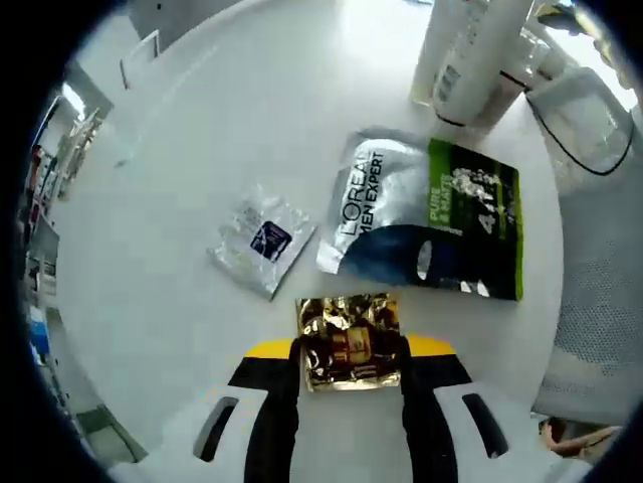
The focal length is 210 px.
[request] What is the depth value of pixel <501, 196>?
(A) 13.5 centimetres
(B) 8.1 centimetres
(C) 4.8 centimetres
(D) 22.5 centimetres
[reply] A
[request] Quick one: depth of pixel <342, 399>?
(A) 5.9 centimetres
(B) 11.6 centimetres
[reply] B
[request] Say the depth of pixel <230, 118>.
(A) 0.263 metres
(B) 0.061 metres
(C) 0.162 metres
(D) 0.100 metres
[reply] C
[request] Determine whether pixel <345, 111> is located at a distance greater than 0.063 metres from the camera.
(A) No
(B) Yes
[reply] B
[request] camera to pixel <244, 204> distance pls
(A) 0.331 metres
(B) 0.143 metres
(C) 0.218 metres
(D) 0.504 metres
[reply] B
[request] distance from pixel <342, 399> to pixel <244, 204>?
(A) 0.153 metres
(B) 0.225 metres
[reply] A
